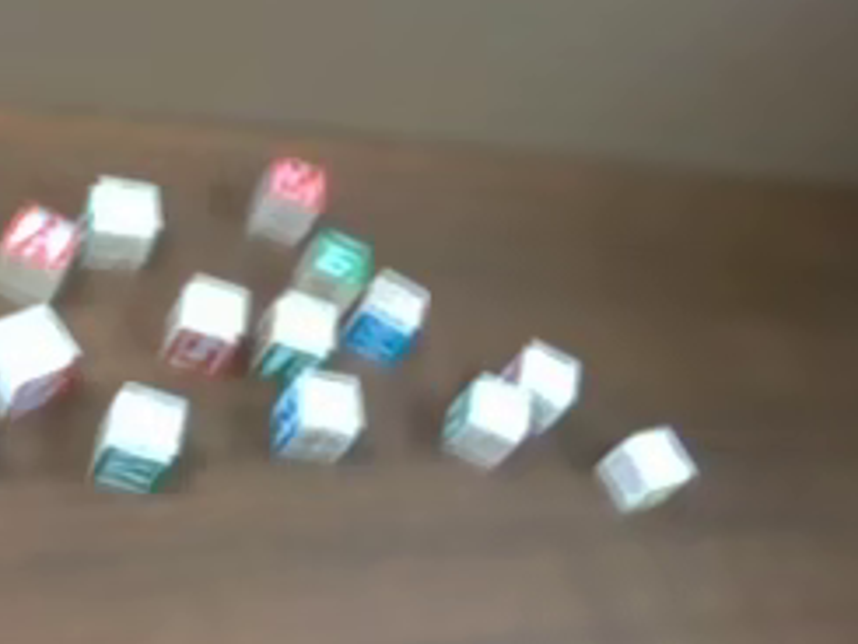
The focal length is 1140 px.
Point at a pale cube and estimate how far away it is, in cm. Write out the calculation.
Position in the image: (649, 467)
Endpoints: (606, 492), (681, 447)
Apparent size = √((681 − 606)² + (492 − 447)²) = 87 px
True size ≈ 4.5 cm
Distance from the camera = focal length × true size ÷ apparent size = 1140 × 4.5 ÷ 87 = 59.0 cm
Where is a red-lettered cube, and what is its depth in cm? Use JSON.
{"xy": [33, 257], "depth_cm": 51.6}
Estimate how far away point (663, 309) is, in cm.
72.0
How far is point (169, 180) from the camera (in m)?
0.62
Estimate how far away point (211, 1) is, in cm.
59.6
